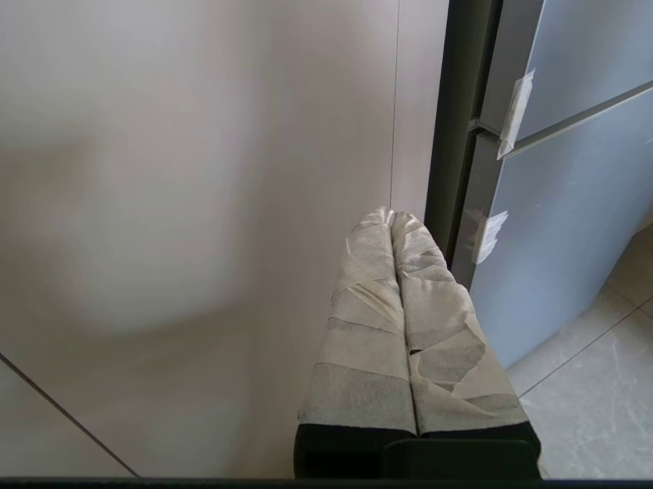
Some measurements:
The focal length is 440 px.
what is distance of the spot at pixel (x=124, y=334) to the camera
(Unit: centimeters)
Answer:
48.4 centimeters.
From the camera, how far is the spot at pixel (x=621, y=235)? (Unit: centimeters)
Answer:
97.8 centimeters.
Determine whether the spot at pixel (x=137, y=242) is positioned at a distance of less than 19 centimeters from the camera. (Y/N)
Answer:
N.
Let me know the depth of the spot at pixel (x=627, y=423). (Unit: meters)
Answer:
1.064 meters.
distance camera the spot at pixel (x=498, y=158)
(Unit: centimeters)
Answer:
53.6 centimeters.
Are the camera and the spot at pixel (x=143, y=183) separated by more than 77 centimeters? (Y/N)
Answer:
N.
